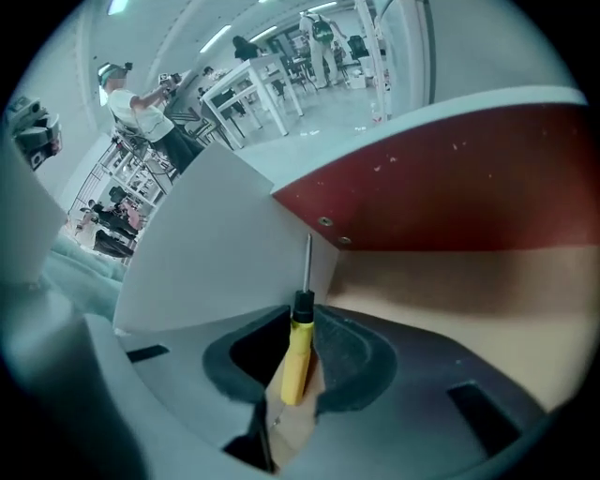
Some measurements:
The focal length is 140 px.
1. How far off is point x=286, y=166 from whoever took this picture, in feet? A rough figure will do.
3 feet
2. How far away does point x=246, y=126 sit from the point where this was shot, in feet? A rough figure will do.
7 feet
3. From this vantage point, how far off is point x=213, y=125, in feet? A rough figure will do.
4 feet
4. quick q: point x=331, y=133 farther from cam than point x=262, y=129? True or false?
false
5. Where along the depth axis is point x=200, y=128, counting from the camera, in feet? A rough figure will do.
7 feet
6. What is the Euclidean distance between point x=213, y=125 and point x=200, y=128, in feet? A rough figure will do.
6 feet
7. Along the viewing direction, how far away is point x=319, y=115, in feet? A rough figure will do.
4 feet
8. Please give distance of point x=319, y=115 from point x=331, y=133. [feet] A rough figure will do.
2 feet
